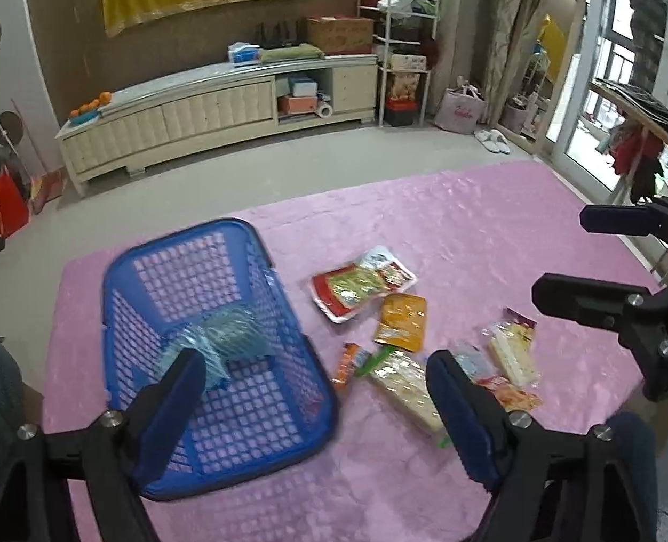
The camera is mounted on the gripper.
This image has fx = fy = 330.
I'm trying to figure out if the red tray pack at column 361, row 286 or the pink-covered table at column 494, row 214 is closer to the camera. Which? the red tray pack
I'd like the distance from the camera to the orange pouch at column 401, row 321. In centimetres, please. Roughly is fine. roughly 39 cm
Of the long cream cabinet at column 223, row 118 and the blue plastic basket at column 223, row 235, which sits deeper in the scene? the long cream cabinet
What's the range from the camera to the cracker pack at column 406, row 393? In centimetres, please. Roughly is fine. roughly 33 cm
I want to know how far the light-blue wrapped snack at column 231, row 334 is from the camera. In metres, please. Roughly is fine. roughly 0.34 m
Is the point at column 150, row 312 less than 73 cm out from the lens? yes
